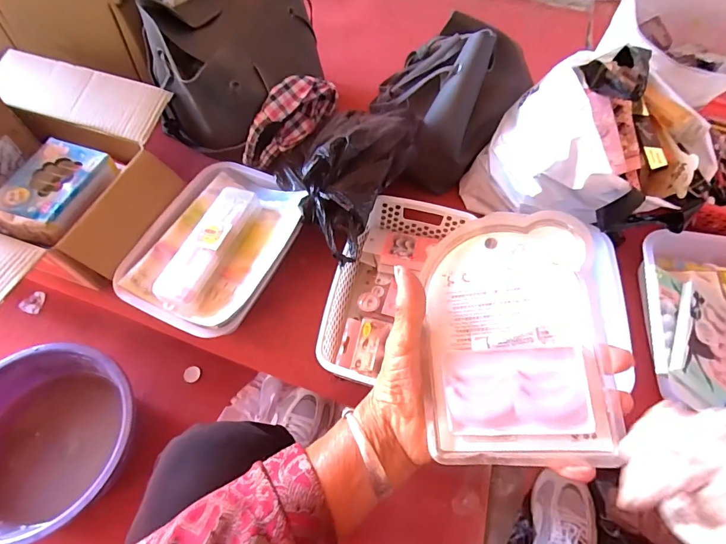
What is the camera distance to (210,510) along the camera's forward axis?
0.786 ft

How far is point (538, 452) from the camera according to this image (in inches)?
9.02

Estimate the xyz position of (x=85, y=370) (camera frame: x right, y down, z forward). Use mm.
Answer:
(-505, 180, 735)

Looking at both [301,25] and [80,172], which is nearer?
[80,172]

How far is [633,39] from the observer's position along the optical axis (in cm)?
60.5

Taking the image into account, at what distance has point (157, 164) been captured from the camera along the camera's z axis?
68.4cm

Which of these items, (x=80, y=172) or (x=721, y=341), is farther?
(x=80, y=172)

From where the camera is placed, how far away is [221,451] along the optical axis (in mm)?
302

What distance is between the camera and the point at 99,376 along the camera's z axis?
731 millimetres

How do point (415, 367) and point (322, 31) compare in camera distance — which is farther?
point (322, 31)

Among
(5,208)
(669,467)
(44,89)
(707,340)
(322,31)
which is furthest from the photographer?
(322,31)

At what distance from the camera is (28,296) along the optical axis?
0.849 m

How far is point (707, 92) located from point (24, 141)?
1095 mm

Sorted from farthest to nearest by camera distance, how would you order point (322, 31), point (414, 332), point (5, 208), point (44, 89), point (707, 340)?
point (322, 31)
point (44, 89)
point (5, 208)
point (707, 340)
point (414, 332)

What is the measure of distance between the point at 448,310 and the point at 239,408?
58.8cm

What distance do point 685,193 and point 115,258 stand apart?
0.874m

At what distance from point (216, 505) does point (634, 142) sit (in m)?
0.657

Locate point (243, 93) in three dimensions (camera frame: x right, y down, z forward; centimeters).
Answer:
(-19.4, -28.9, 65.6)

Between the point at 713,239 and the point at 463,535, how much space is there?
2.084ft

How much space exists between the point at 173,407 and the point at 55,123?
53.7 centimetres

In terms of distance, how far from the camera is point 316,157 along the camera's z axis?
58.7cm

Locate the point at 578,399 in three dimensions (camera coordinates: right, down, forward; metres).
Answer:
(0.119, 0.071, 0.224)

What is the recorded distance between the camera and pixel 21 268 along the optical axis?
0.560 metres
